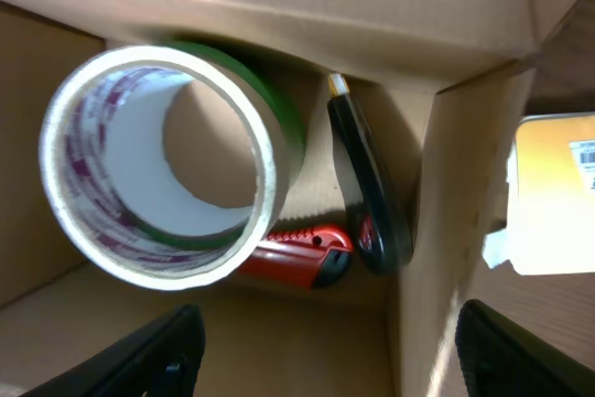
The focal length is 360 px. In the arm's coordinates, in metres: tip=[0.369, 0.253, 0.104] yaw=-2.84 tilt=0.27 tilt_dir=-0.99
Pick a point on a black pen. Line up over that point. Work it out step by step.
Black pen: pixel (359, 189)
Going straight down, the gripper lands at: (344, 230)
Error right in the image ~ 0.008 m
Error up in the image ~ 0.027 m
Image right, in the arm's axes = (cos(yaw), sin(yaw)) = (cos(-2.84), sin(-2.84)) = (-0.955, -0.297)
Image up, in the arm's axes = (-sin(yaw), cos(yaw)) = (0.297, -0.955)
Move = error right * image right + error up * image up = 0.008 * (-0.955, -0.297) + 0.027 * (0.297, -0.955) = (0.000, -0.028) m
Target = tip + move = (0.369, 0.253) + (0.000, -0.028) = (0.369, 0.225) m
Length of the move = sqrt(0.000**2 + (-0.028)**2) = 0.028 m
Lined up before the move (within 0.02 m)? 0.028 >= 0.02, so no
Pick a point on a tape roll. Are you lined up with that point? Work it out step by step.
Tape roll: pixel (161, 165)
Going straight down, the gripper lands at: (344, 230)
Error right in the image ~ -0.103 m
Error up in the image ~ 0.034 m
Image right, in the arm's axes = (cos(yaw), sin(yaw)) = (cos(-2.84), sin(-2.84)) = (-0.955, -0.297)
Image up, in the arm's axes = (-sin(yaw), cos(yaw)) = (0.297, -0.955)
Move = error right * image right + error up * image up = -0.103 * (-0.955, -0.297) + 0.034 * (0.297, -0.955) = (0.108, -0.002) m
Target = tip + move = (0.369, 0.253) + (0.108, -0.002) = (0.477, 0.251) m
Length of the move = sqrt(0.108**2 + (-0.002)**2) = 0.108 m
Lined up (within 0.02 m)? 0.108 >= 0.02, so no
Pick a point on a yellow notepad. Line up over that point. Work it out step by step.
Yellow notepad: pixel (592, 199)
Going straight down, the gripper lands at: (344, 230)
Error right in the image ~ 0.122 m
Error up in the image ~ 0.021 m
Image right, in the arm's axes = (cos(yaw), sin(yaw)) = (cos(-2.84), sin(-2.84)) = (-0.955, -0.297)
Image up, in the arm's axes = (-sin(yaw), cos(yaw)) = (0.297, -0.955)
Move = error right * image right + error up * image up = 0.122 * (-0.955, -0.297) + 0.021 * (0.297, -0.955) = (-0.110, -0.056) m
Target = tip + move = (0.369, 0.253) + (-0.110, -0.056) = (0.259, 0.197) m
Length of the move = sqrt((-0.110)**2 + (-0.056)**2) = 0.123 m
Lined up before the move (within 0.02 m)? 0.123 >= 0.02, so no
